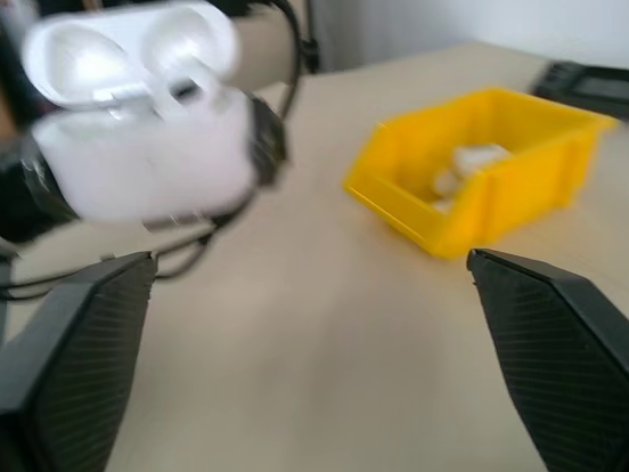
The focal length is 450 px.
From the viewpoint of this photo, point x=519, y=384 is 8.3 cm away.
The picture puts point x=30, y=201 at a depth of 23.7 cm.
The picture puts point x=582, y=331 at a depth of 6.7 cm.
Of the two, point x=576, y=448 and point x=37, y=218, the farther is point x=37, y=218.
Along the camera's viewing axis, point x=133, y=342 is 8.4 cm out.
